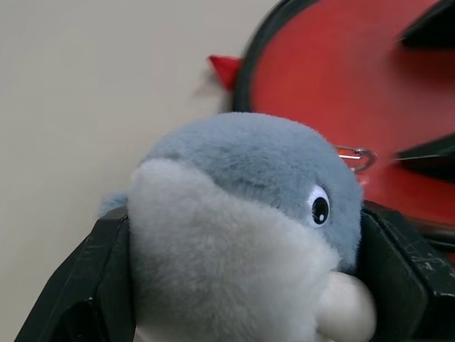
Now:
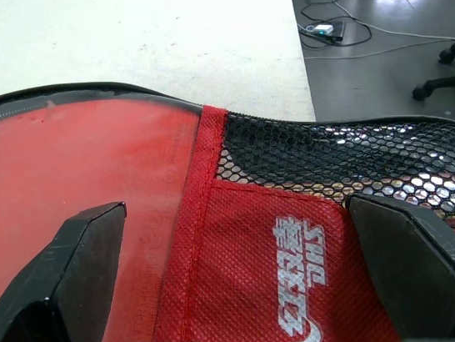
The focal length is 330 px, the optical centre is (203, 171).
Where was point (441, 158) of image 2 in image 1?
out of view
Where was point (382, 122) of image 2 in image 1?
out of view
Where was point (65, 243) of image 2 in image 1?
on the gripper
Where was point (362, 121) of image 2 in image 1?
out of view
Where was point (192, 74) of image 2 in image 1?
out of view
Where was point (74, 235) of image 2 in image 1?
on the gripper
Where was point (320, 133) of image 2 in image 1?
out of view
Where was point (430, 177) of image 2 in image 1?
out of view
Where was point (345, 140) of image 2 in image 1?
out of view
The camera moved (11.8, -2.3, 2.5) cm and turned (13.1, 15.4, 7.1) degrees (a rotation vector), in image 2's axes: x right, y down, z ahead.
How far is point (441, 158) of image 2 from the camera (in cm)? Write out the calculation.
In image 1: out of view, so can't triangulate
Depth by eye ~ 11.3 cm
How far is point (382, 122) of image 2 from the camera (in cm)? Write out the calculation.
In image 1: out of view, so can't triangulate
Depth by eye ~ 12.8 cm
